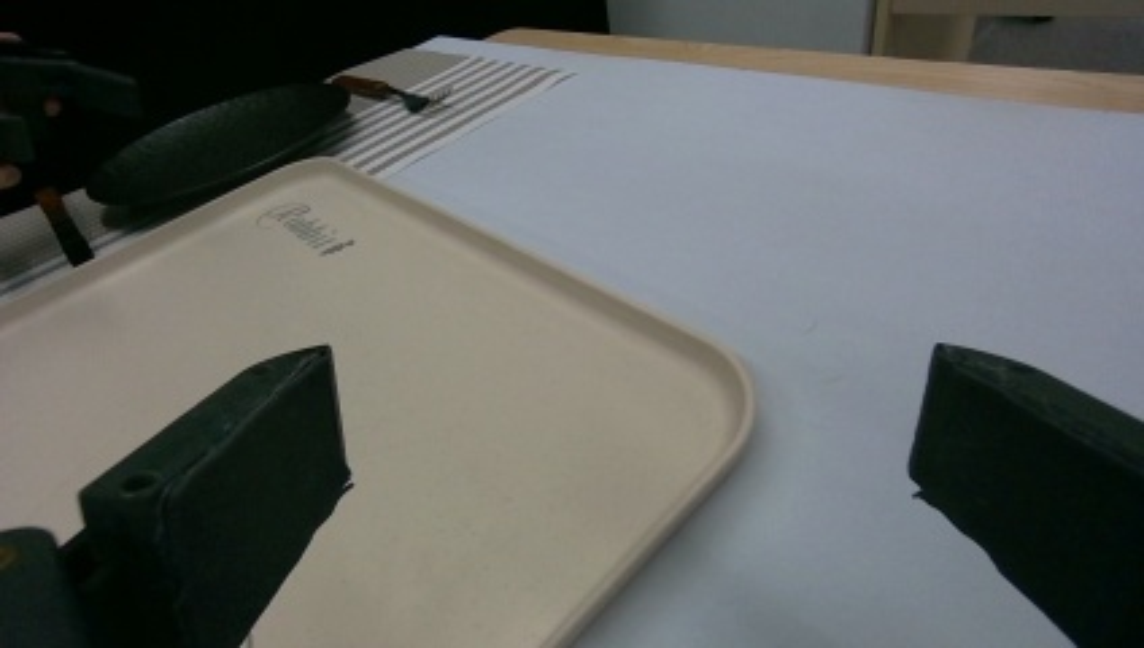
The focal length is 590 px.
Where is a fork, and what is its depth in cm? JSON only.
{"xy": [362, 87], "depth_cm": 54.6}
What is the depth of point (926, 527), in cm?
15.2
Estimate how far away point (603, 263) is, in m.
0.270
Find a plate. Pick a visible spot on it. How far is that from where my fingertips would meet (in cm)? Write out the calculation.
Where the fingertips would meet: pixel (617, 357), depth ≈ 11.2 cm
Plate: pixel (241, 139), depth ≈ 49.9 cm
Ahead = object depth - fingertip depth = 49.9 - 11.2 = 38.7 cm
Right of the fingertips ≈ -29.1 cm
Down from the fingertips ≈ -16.4 cm
Distance = √(ahead² + right² + down²) = √(38.7² + (-29.1)² + (-16.4)²) = 51.1 cm
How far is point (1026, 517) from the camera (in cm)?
6.5
